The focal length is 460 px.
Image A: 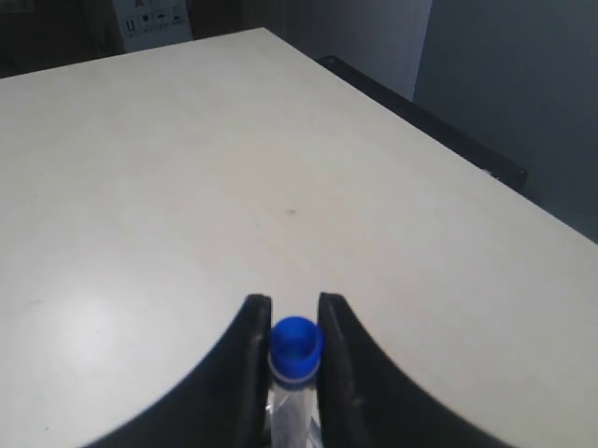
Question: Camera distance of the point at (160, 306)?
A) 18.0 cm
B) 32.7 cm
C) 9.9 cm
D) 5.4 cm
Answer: B

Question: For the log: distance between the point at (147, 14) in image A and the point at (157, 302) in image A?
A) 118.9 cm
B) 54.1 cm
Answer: A

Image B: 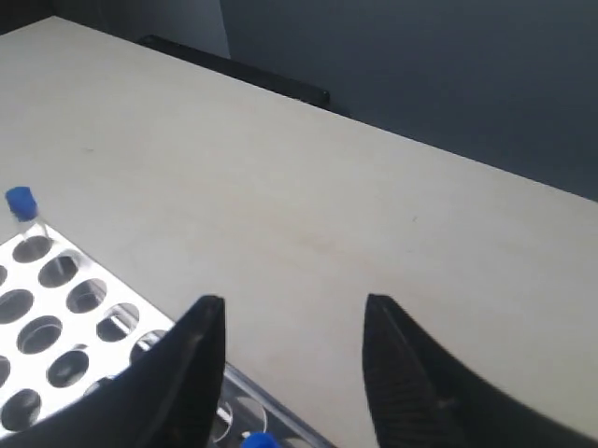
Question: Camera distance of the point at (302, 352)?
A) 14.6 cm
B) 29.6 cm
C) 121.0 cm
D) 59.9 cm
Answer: B

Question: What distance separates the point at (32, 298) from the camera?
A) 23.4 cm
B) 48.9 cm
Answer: A

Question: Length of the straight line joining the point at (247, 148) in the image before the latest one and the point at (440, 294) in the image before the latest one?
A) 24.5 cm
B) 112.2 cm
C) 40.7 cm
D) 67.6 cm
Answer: A

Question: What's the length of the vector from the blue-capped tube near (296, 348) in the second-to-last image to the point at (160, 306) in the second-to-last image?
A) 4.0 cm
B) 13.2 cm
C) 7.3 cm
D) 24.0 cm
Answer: D

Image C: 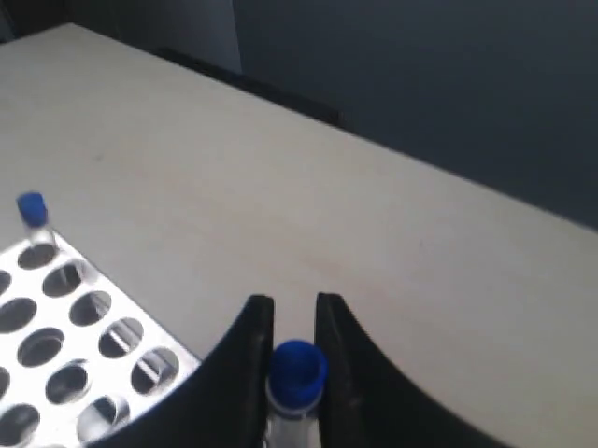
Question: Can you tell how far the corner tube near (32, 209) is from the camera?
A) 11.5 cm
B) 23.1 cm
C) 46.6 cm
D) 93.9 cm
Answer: B

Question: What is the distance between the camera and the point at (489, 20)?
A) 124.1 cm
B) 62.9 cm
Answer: B

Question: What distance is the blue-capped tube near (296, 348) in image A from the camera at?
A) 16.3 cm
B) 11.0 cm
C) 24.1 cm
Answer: B

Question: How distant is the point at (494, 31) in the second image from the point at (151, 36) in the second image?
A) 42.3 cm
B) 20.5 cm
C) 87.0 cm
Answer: C

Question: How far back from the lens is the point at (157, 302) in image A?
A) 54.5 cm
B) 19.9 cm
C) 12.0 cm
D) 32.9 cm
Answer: D

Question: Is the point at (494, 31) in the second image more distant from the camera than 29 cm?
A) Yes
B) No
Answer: A

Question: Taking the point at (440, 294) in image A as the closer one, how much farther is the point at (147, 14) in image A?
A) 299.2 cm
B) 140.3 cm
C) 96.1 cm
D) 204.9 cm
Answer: C

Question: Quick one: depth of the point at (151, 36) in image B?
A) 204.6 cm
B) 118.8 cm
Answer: B

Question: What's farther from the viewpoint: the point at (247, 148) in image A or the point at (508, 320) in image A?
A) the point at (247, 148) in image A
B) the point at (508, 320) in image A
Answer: A

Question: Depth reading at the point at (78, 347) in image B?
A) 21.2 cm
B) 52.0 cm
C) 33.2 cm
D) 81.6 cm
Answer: A

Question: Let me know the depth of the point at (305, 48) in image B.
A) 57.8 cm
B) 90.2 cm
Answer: B

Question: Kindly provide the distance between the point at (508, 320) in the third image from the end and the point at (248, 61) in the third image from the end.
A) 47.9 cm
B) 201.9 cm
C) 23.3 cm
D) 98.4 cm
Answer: A

